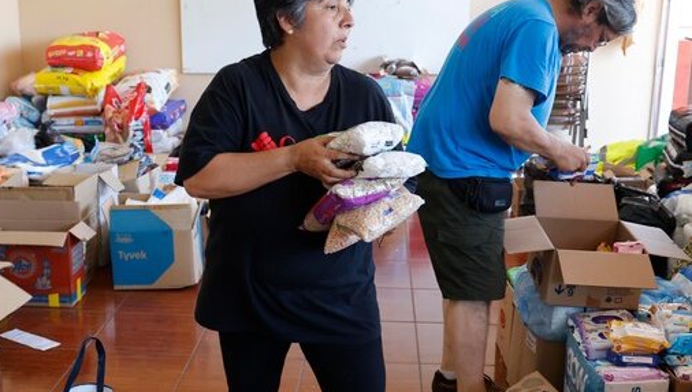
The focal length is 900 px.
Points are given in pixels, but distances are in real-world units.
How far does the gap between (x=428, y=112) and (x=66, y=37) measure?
14.3 feet

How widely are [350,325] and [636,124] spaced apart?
535 cm

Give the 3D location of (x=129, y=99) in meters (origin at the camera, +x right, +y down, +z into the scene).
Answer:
(-1.36, -0.61, 5.57)

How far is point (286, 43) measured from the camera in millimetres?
1794

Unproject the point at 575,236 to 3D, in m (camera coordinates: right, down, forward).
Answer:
(0.74, 0.14, 2.96)

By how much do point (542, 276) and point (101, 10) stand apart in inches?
192

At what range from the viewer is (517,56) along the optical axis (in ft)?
7.85

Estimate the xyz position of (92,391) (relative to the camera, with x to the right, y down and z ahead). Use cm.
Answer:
(-66, 51, 228)

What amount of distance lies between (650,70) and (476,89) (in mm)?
4519

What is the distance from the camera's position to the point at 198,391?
302cm

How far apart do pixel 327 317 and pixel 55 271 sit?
91.2 inches

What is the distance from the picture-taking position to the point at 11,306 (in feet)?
9.87

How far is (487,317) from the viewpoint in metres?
2.67

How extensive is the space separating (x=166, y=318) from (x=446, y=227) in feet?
5.31

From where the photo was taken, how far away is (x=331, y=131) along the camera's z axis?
1.81 m

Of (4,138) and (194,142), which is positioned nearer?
(194,142)

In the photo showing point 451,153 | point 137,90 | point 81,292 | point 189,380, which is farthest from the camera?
point 137,90

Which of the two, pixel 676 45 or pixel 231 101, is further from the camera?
pixel 676 45

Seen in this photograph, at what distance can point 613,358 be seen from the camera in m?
2.37

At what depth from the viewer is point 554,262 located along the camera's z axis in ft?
8.38

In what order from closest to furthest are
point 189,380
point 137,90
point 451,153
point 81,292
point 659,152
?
point 451,153 → point 189,380 → point 81,292 → point 659,152 → point 137,90

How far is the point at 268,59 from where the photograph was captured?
1843 millimetres

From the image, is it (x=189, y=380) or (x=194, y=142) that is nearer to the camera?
(x=194, y=142)
